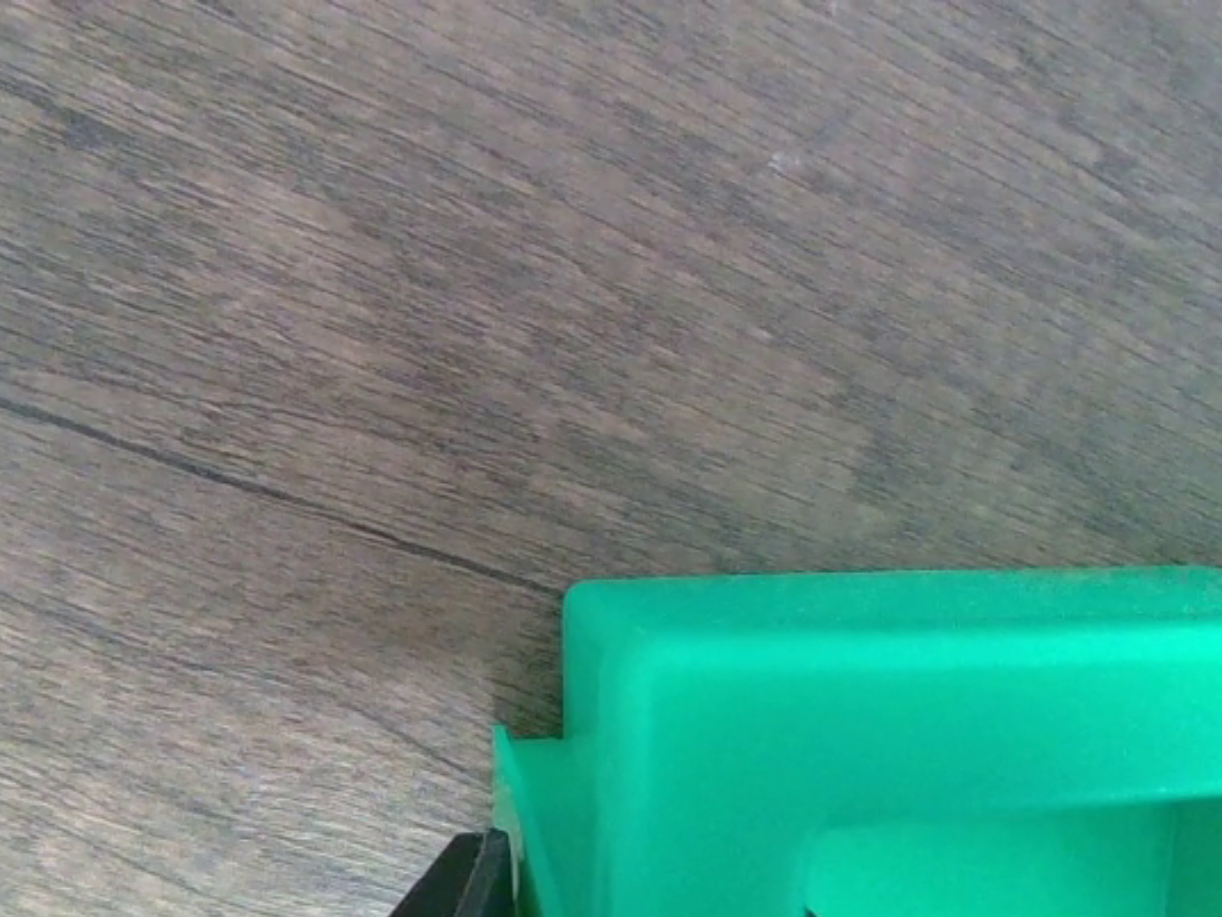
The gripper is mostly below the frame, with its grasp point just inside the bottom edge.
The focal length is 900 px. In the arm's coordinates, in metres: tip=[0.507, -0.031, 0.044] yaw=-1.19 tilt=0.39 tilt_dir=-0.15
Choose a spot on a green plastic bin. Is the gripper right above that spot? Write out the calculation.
Green plastic bin: pixel (1033, 785)
Spot straight below the gripper: (600, 881)
Offset right in the image ≈ 0.023 m
Offset up in the image ≈ 0.021 m
Image right, in the arm's axes = (cos(yaw), sin(yaw)) = (cos(-1.19), sin(-1.19)) = (0.372, -0.928)
Image up, in the arm's axes = (-sin(yaw), cos(yaw)) = (0.928, 0.372)
Move = offset right · image right + offset up · image up = 0.023 · (0.372, -0.928) + 0.021 · (0.928, 0.372) = (0.028, -0.014) m
Target = tip + move = (0.507, -0.031) + (0.028, -0.014) = (0.535, -0.045) m
Distance to move = √(0.028² + (-0.014)²) = 0.031 m
Lined up (within 0.02 m)? 0.031 ≥ 0.02, so no
